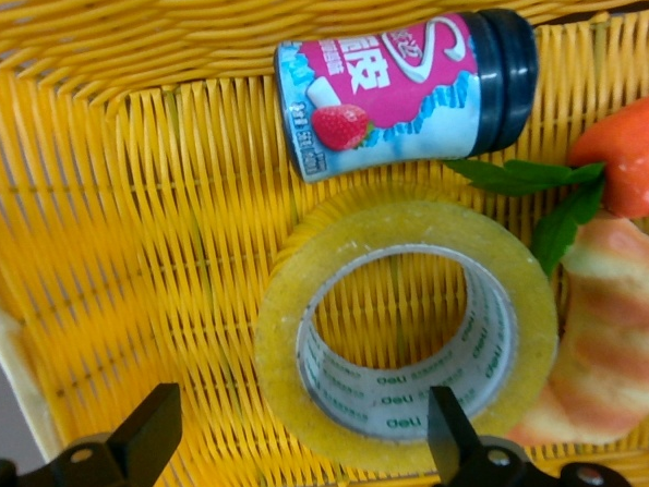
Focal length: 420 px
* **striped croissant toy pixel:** (612, 328)
